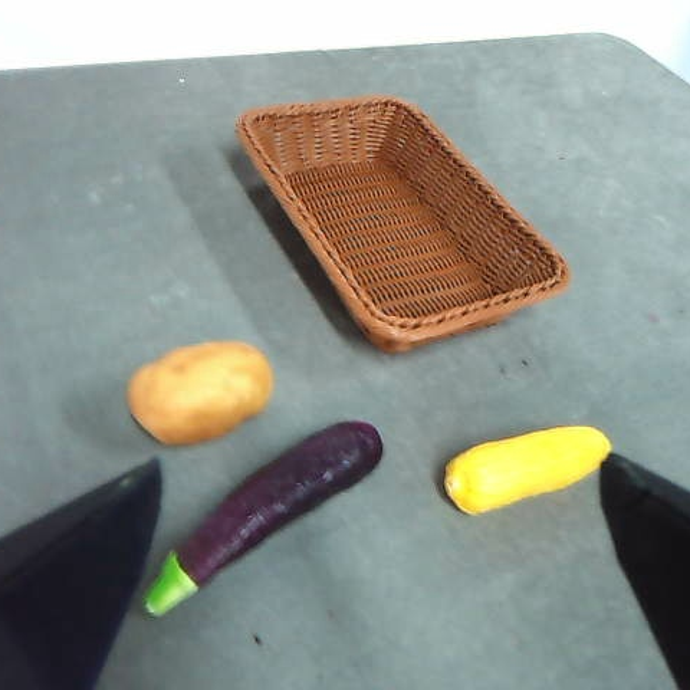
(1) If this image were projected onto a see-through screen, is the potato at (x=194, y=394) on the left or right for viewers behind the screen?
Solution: Right.
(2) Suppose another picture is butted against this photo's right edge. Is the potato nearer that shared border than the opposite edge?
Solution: No.
